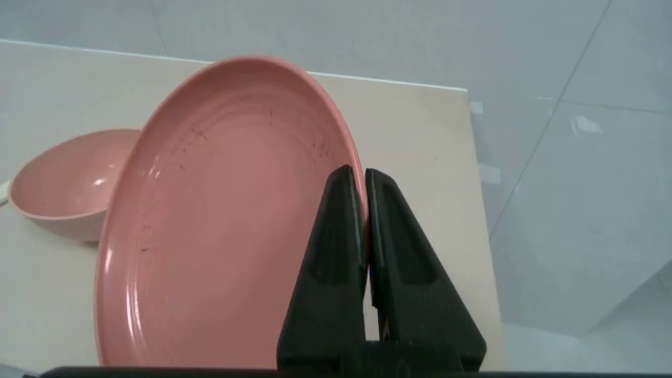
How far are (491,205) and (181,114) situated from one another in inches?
30.53

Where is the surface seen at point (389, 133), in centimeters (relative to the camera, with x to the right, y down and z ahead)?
(8.7, -8.4, 55.1)

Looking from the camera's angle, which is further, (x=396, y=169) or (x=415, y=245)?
(x=396, y=169)

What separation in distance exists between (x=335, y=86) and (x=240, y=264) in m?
0.54

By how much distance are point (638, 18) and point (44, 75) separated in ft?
3.48

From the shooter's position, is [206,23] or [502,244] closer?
[206,23]

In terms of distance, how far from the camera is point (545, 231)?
0.83 meters

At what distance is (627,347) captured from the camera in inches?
43.39

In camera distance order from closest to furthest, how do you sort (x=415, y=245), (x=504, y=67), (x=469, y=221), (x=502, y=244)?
(x=415, y=245) < (x=469, y=221) < (x=504, y=67) < (x=502, y=244)

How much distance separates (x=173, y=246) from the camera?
0.600 feet

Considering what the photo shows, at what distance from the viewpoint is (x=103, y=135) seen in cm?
39.0

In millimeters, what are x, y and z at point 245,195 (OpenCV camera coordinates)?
(-43, 5, 166)

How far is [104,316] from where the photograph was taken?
0.17 metres

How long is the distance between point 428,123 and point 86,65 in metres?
0.71

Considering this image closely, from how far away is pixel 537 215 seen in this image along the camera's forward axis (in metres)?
0.80

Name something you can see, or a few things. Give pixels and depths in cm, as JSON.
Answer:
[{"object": "pink plate", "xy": [219, 210], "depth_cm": 17.3}]

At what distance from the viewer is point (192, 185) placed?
0.602 feet

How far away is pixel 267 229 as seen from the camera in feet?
0.51
